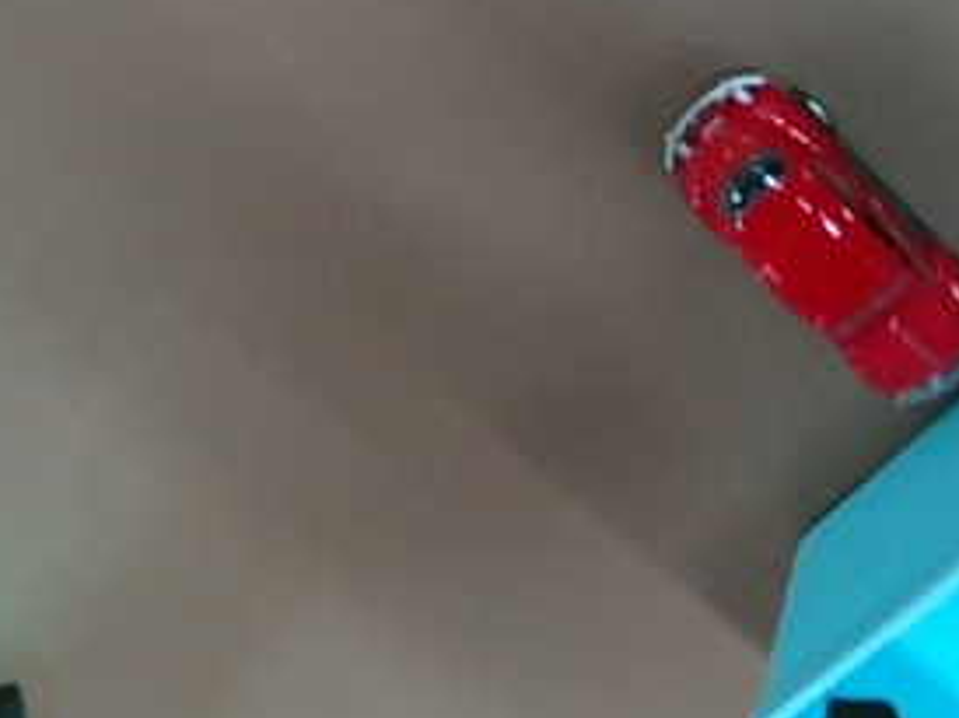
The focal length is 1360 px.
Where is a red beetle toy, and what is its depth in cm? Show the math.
Location: (848, 257)
Opposite edges: (777, 293), (888, 186)
Size in the image = sqrt((888 - 777)^2 + (293 - 186)^2) = 154 px
Physical size: about 4.5 cm
Distance from the camera = focal length * physical size / size in the image = 1360 * 4.5 / 154 = 39.7 cm
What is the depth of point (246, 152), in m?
0.448
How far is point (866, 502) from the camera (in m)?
0.426
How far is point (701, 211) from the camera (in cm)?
40.3
